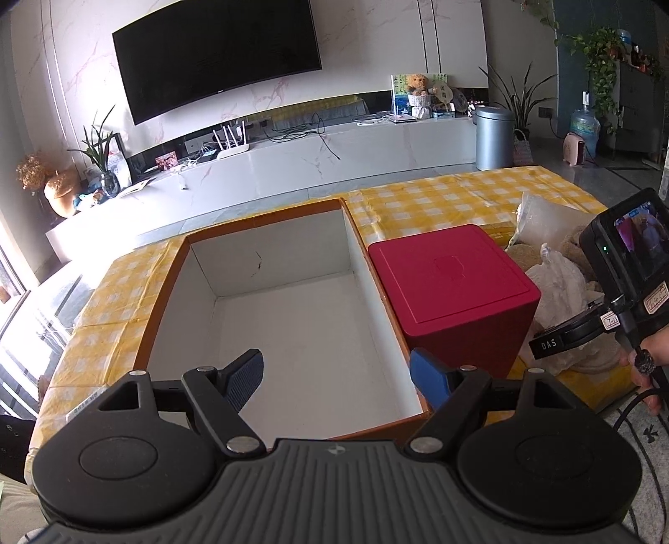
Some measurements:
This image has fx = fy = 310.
(1) Distance of the surface at (523, 44) from camera < 2 feet?
(A) No
(B) Yes
Solution: (A)
(2) need distance the surface at (296, 315) to the surface at (415, 104)
(A) 6 feet
(B) 11 feet
(C) 20 feet
Solution: (A)
(3) I'm trying to figure out if the surface at (305, 332) or the surface at (491, 119) is closer to the camera. Which?
(A) the surface at (491, 119)
(B) the surface at (305, 332)
Solution: (B)
(4) How far away from the viewer does the surface at (78, 198) sit?
(A) 5 feet
(B) 3 feet
(C) 12 feet
(D) 8 feet
Solution: (A)
(5) In this picture, how far from the camera is the surface at (415, 104)?
(A) 3 feet
(B) 2 feet
(C) 1 foot
(D) 5 feet
Solution: (D)
(6) Let me know whether the surface at (501, 37) is farther from the camera than 3 feet.
(A) No
(B) Yes
Solution: (B)
(7) Length of the straight line joining the surface at (491, 119) and the surface at (305, 332)?
(A) 3 feet
(B) 5 feet
Solution: (B)
